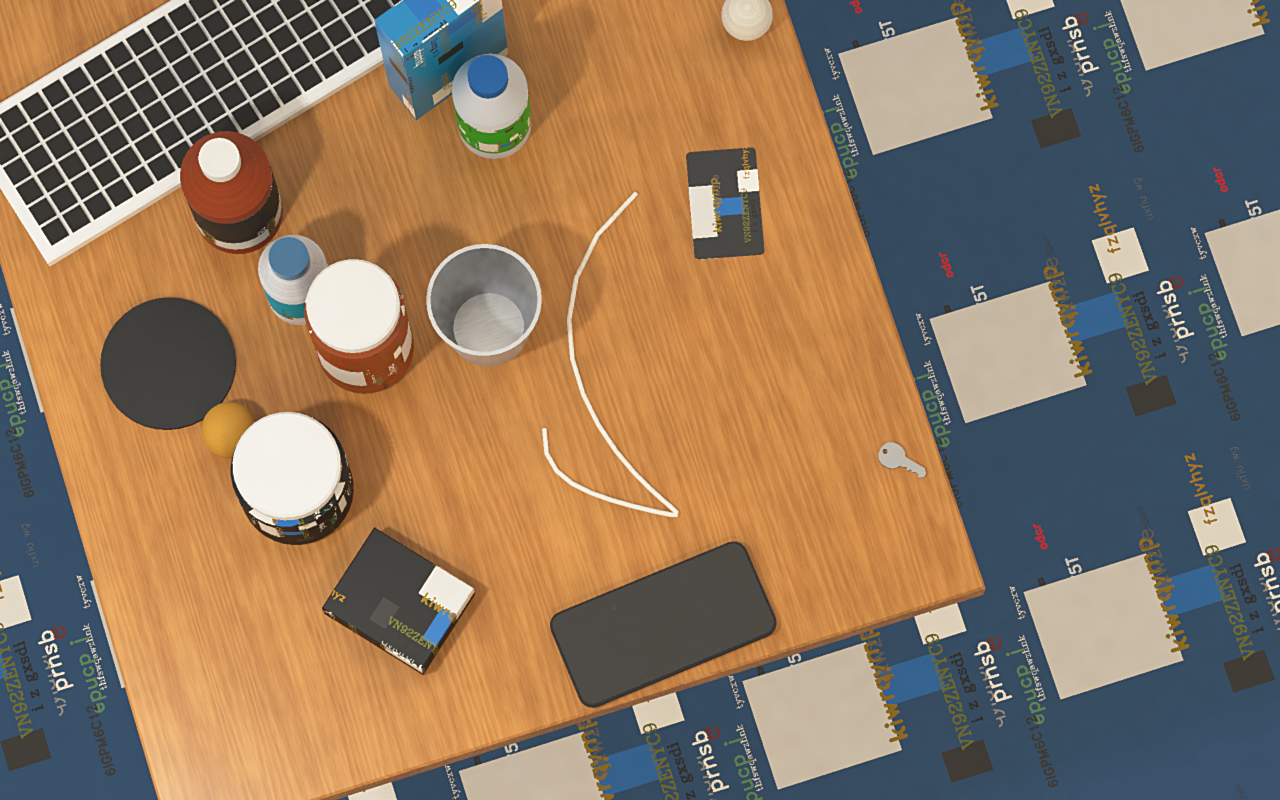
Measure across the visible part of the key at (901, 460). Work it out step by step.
True span ≈ 3.9 cm
Opposite edges: (880, 450), (925, 472)
Apparent span = √((925 − 880)² + (472 − 450)²) = 50 px
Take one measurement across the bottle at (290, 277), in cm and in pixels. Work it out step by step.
True span ≈ 4.3 cm
Opposite edges: (258, 265), (310, 285)
Apparent span = √((310 − 258)² + (285 − 265)²) = 56 px
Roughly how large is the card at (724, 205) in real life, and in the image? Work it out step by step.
True span ≈ 8.4 cm
Opposite edges: (720, 150), (729, 256)
Apparent span = √((729 − 720)² + (256 − 150)²) = 106 px
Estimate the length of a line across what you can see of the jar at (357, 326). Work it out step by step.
True span ≈ 7.2 cm
Opposite edges: (311, 338), (406, 314)
Apparent span = √((406 − 311)² + (338 − 314)²) = 98 px
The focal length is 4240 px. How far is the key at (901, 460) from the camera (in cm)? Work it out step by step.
Distance = focal length × true span ÷ apparent span = 4240 × 3.9 ÷ 50 = 330.7 cm
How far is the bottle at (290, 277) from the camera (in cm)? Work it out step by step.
Distance = focal length × true span ÷ apparent span = 4240 × 4.3 ÷ 56 = 325.6 cm
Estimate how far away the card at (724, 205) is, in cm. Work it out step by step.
Distance = focal length × true span ÷ apparent span = 4240 × 8.4 ÷ 106 = 336.0 cm
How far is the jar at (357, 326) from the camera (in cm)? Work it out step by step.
Distance = focal length × true span ÷ apparent span = 4240 × 7.2 ÷ 98 = 311.5 cm
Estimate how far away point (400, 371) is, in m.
3.218
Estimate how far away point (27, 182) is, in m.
3.262
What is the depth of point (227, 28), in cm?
329.0
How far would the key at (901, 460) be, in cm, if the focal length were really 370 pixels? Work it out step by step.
Distance = focal length × true span ÷ apparent span = 370 × 3.9 ÷ 50 = 28.9 cm
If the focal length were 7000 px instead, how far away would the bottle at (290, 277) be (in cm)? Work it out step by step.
Distance = focal length × true span ÷ apparent span = 7000 × 4.3 ÷ 56 = 537.5 cm
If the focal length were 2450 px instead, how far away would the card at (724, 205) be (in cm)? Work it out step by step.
Distance = focal length × true span ÷ apparent span = 2450 × 8.4 ÷ 106 = 194.2 cm
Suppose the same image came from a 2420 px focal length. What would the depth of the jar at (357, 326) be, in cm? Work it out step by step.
Distance = focal length × true span ÷ apparent span = 2420 × 7.2 ÷ 98 = 177.8 cm
